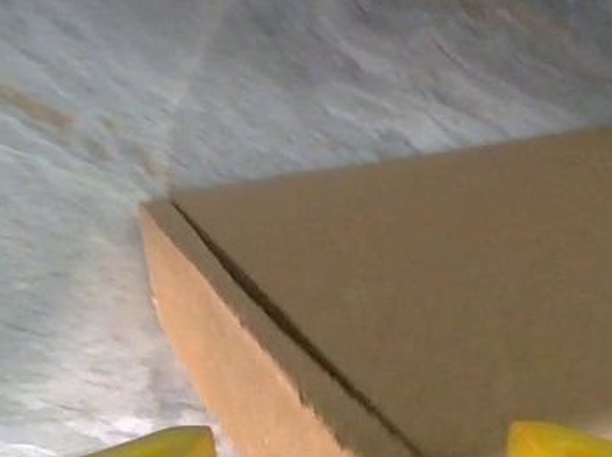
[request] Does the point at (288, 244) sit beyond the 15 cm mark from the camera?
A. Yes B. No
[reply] A.
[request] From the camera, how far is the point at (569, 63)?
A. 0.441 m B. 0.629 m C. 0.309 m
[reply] C.
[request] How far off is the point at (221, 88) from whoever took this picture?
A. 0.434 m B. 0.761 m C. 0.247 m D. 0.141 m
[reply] C.
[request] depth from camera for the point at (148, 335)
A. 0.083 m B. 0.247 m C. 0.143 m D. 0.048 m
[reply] B.
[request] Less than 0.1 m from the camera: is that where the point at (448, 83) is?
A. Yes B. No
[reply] B.
